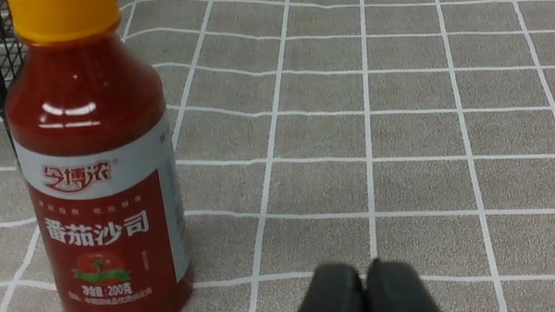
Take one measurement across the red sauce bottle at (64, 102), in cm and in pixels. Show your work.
Actual span ≈ 5.1 cm
Opposite edges: (6, 120), (157, 76)
Span in the image = √((157 − 6)² + (120 − 76)²) = 157 px
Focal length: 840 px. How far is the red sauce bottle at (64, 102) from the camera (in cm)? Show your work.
Distance from the camera = focal length × actual span / span in the image = 840 × 5.1 / 157 = 27.3 cm
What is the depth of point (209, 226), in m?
0.375
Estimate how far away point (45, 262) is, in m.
0.358
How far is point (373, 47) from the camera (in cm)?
50.0
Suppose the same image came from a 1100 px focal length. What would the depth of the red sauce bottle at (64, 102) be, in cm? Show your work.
Distance from the camera = focal length × actual span / span in the image = 1100 × 5.1 / 157 = 35.7 cm
